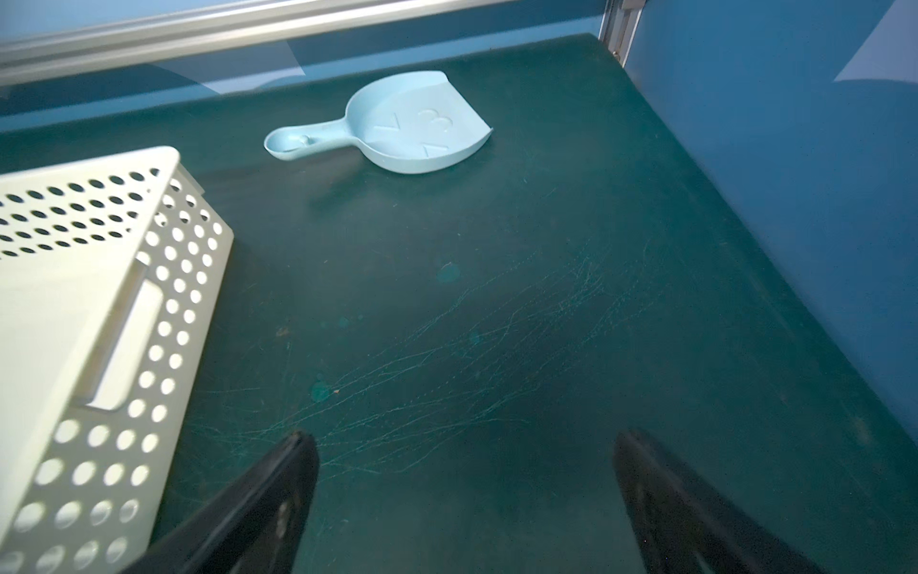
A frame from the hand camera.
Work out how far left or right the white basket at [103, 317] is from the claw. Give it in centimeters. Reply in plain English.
To be in line with the white basket at [103, 317], the fingertips should slide 18.3 centimeters left.
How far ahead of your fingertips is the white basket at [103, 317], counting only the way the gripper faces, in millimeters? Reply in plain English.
The fingertips would draw level with the white basket at [103, 317] after a forward move of 74 millimeters.
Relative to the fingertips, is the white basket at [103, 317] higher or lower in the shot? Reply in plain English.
In the shot, the white basket at [103, 317] appears higher than the fingertips.
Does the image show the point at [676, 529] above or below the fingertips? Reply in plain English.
In the image, the point at [676, 529] is below the fingertips.
